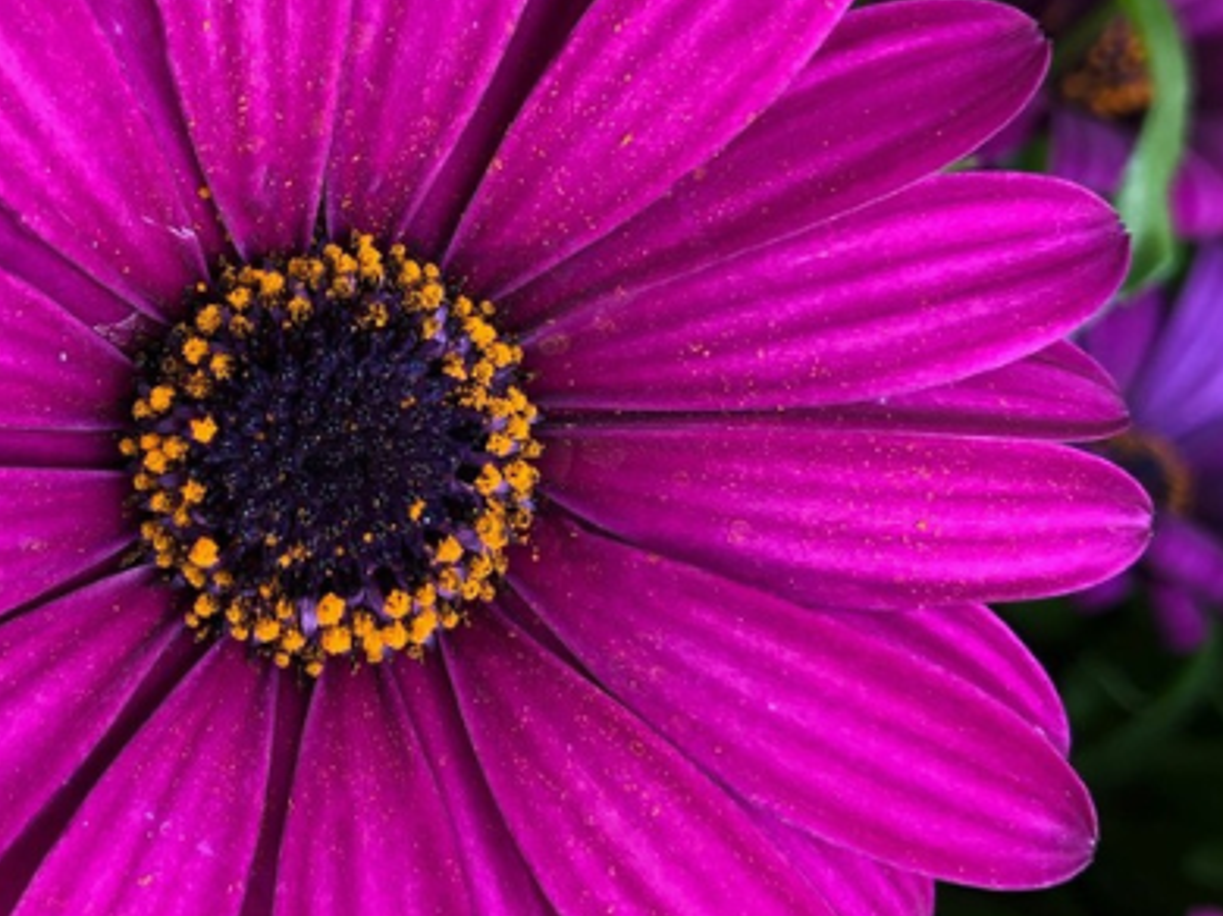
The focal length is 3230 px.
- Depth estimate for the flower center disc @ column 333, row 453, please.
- Its depth is about 14.1 cm.
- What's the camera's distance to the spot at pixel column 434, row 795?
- 13.3 cm.
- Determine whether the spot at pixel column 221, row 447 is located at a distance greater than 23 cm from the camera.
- no
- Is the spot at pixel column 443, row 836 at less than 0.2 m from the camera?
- yes
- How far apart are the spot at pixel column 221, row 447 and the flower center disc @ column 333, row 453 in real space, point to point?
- It comes to 0.6 cm.
